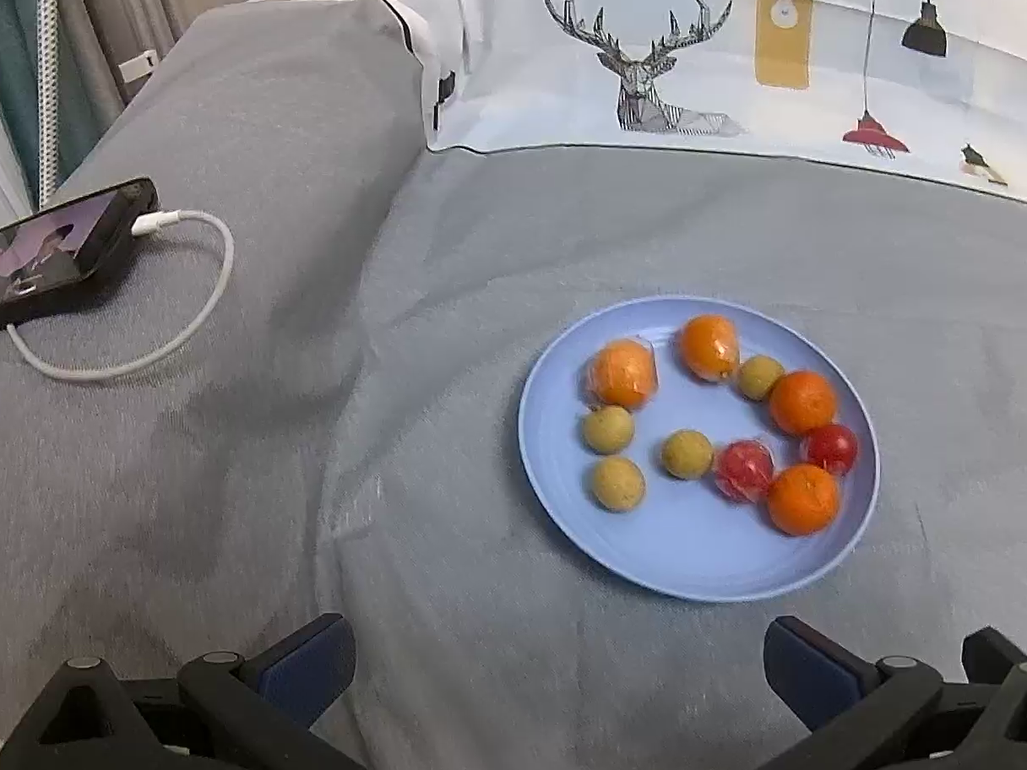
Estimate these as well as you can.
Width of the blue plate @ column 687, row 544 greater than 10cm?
yes

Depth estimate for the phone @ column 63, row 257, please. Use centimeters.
It's roughly 19.2cm from the lens.

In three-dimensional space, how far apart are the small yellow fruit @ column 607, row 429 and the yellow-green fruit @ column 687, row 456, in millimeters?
They're about 45mm apart.

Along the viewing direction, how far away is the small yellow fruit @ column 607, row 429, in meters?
It's about 0.333m away.

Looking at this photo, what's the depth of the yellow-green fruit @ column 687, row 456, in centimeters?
That's 32.4cm.

